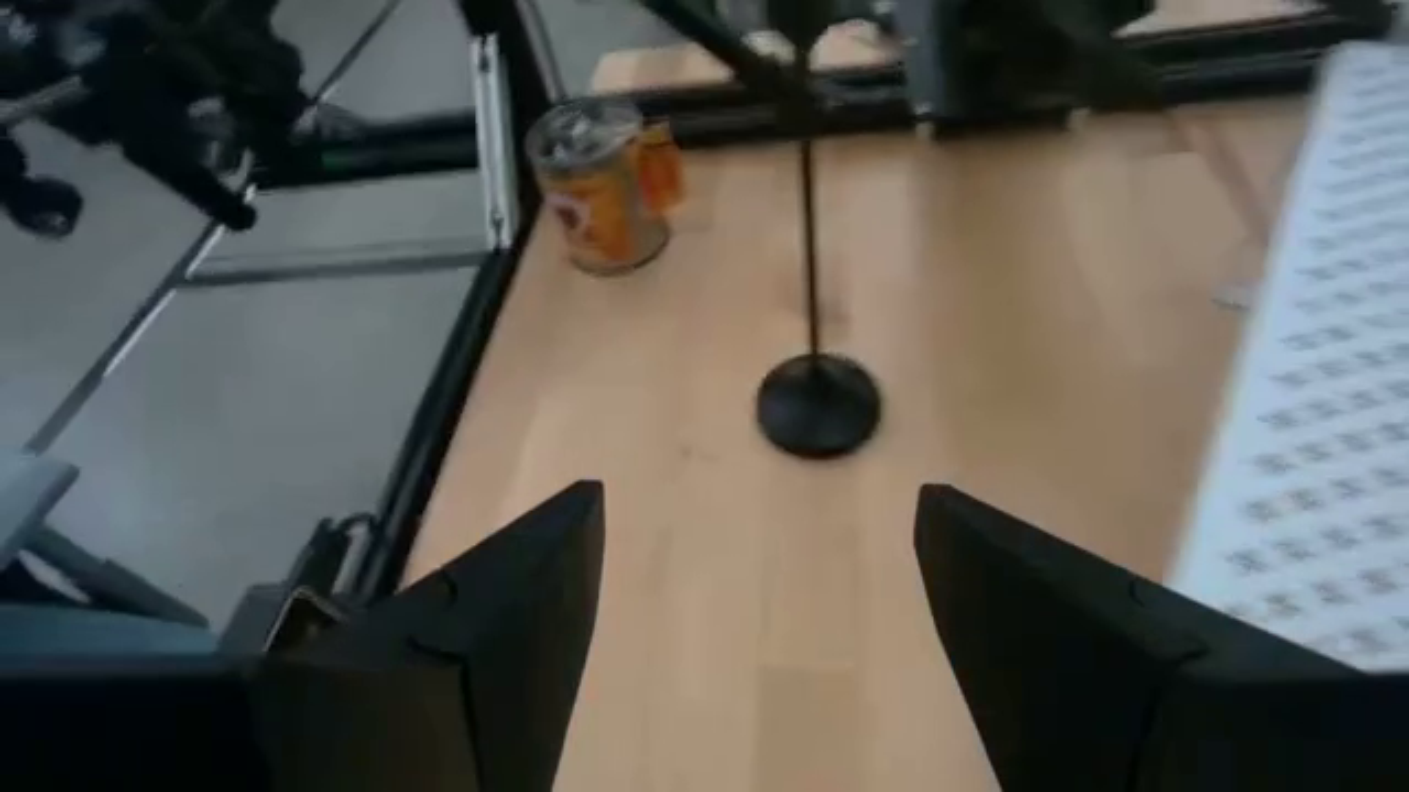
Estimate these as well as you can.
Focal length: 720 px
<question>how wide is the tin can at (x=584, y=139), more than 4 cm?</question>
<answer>Yes.</answer>
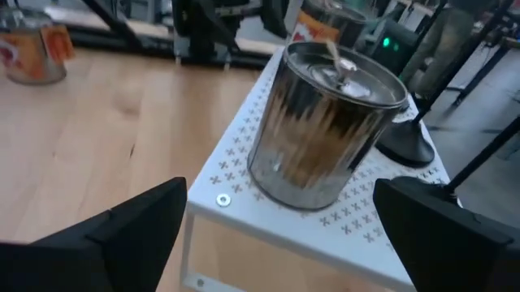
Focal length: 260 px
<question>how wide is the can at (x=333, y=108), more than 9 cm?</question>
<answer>No.</answer>
